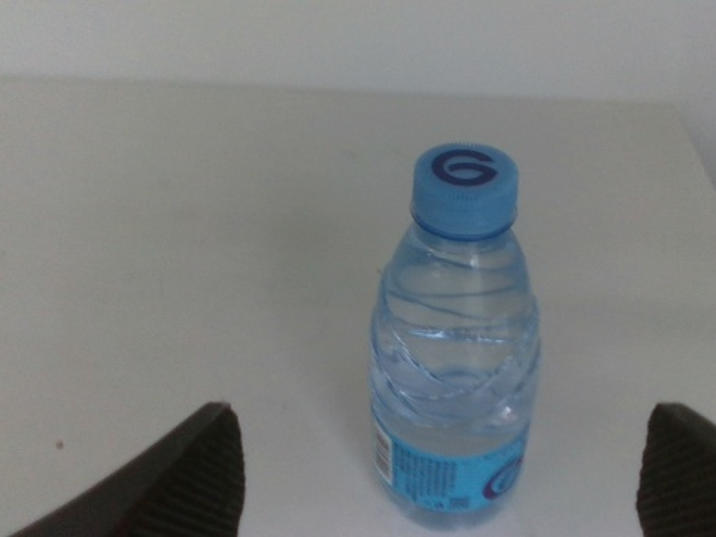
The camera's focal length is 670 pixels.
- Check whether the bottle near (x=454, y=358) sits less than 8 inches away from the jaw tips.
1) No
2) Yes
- 2
